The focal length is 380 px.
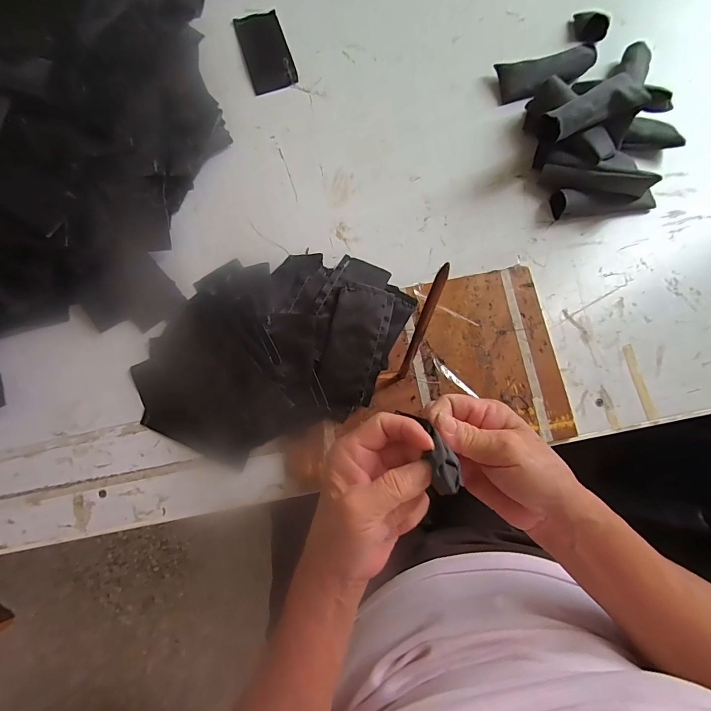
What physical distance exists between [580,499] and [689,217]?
370 mm

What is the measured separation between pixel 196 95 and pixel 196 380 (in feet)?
1.09

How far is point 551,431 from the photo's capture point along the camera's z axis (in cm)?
36.0

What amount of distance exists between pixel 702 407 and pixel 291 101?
55.8cm

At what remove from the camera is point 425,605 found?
1.007ft

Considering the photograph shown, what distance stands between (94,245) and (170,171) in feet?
0.37

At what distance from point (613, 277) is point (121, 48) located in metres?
0.58

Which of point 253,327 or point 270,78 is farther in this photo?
point 270,78

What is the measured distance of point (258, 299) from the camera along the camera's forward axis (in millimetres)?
377

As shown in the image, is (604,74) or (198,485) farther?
(604,74)

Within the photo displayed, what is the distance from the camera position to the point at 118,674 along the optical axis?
102.4 cm

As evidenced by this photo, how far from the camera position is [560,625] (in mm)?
278

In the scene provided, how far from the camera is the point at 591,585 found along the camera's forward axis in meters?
0.26

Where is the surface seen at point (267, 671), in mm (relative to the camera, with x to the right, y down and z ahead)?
(-57, 206, 246)

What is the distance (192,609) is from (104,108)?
1.20 meters

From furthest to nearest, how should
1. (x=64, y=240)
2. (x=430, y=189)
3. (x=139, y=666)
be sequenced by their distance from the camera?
1. (x=139, y=666)
2. (x=430, y=189)
3. (x=64, y=240)

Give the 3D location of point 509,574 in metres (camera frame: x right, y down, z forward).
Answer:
(0.130, 0.184, 0.318)

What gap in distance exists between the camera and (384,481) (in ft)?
0.75

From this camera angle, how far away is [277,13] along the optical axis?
0.48 m

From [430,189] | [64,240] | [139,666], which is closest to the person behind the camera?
[64,240]

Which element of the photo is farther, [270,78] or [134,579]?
[134,579]

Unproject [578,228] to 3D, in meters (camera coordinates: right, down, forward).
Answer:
(0.245, -0.140, 0.413)

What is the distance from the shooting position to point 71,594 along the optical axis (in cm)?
107.6
